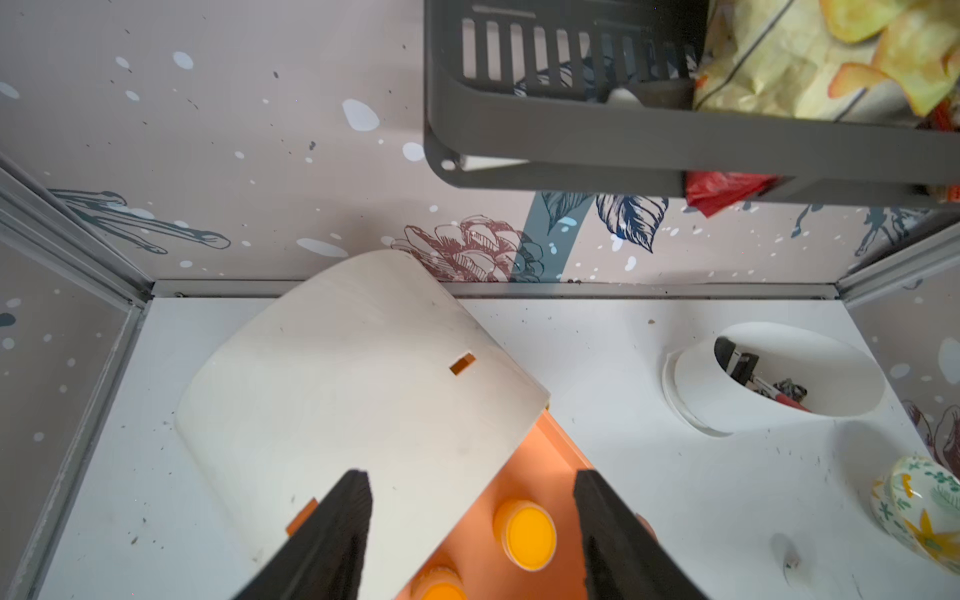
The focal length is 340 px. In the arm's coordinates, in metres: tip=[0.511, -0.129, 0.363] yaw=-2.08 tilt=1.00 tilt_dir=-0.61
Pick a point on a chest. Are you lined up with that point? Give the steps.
Chest: pixel (338, 374)
Where the gripper would land, going straight down: (448, 490)
Error right in the picture: about -0.067 m
Error up in the picture: about 0.056 m
Picture right, in the arm's axes = (cos(yaw), sin(yaw)) = (cos(-2.08), sin(-2.08)) = (-0.487, -0.873)
Picture up, in the arm's axes = (-sin(yaw), cos(yaw)) = (0.873, -0.487)
Move = error right * picture right + error up * picture up = -0.067 * (-0.487, -0.873) + 0.056 * (0.873, -0.487) = (0.082, 0.031) m
Goal = tip + move = (0.511, -0.129) + (0.082, 0.031) = (0.593, -0.098) m
Distance to move = sqrt(0.082^2 + 0.031^2) = 0.088 m
Lined up (within 0.02 m)? 0.088 >= 0.02, so no
